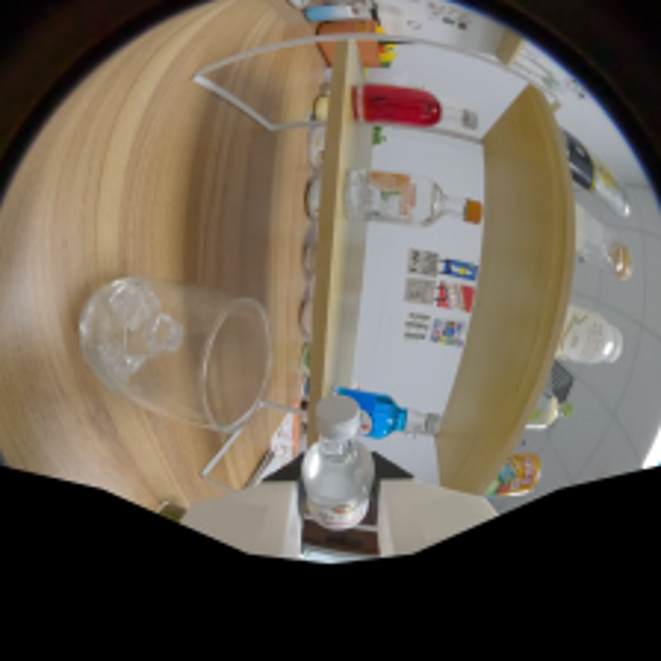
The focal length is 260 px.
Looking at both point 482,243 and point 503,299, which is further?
point 482,243

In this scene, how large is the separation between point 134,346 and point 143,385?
0.017 m

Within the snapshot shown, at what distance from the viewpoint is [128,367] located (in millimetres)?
88

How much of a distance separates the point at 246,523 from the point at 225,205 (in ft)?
1.010

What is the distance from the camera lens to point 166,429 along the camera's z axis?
0.216 m

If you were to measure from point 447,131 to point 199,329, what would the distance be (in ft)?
1.255

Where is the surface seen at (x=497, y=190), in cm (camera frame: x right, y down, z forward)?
(19.8, -16.9, 22.1)

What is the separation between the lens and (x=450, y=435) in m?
0.318

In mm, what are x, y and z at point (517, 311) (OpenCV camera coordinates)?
(169, -19, 187)

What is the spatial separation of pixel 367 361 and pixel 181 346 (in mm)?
2142

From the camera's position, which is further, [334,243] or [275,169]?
[275,169]

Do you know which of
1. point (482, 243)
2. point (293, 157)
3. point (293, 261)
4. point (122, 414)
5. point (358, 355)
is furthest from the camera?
point (358, 355)

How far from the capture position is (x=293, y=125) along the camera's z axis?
0.286 metres

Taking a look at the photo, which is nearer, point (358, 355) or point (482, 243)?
point (482, 243)

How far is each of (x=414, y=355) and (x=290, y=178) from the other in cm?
188.9

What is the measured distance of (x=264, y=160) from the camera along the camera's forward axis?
312 millimetres

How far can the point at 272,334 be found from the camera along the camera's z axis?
0.471 m

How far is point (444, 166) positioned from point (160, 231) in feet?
6.770

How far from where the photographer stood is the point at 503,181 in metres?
0.200

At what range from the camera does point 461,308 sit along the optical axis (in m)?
1.855

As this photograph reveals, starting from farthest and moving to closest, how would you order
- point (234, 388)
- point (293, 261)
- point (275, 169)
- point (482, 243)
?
point (293, 261) → point (275, 169) → point (482, 243) → point (234, 388)

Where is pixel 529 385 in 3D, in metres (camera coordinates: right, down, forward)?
(0.154, 0.041, 0.151)

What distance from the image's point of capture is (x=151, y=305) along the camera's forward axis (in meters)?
0.091
